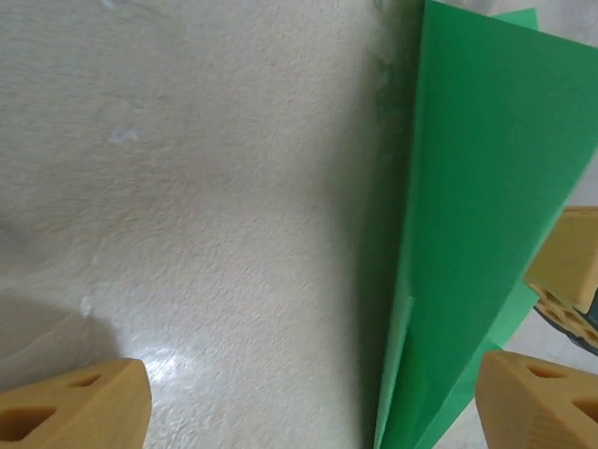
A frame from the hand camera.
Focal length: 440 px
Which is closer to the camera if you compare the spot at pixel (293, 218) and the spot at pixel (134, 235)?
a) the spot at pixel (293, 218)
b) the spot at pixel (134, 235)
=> b) the spot at pixel (134, 235)
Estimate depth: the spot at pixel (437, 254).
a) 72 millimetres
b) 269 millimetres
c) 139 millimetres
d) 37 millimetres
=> c) 139 millimetres
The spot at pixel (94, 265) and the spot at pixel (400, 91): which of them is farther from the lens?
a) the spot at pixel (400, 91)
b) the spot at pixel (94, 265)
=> a) the spot at pixel (400, 91)
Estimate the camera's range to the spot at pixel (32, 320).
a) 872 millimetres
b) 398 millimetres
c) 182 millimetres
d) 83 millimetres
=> d) 83 millimetres
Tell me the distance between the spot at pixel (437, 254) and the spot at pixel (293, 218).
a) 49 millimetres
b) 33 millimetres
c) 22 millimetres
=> a) 49 millimetres
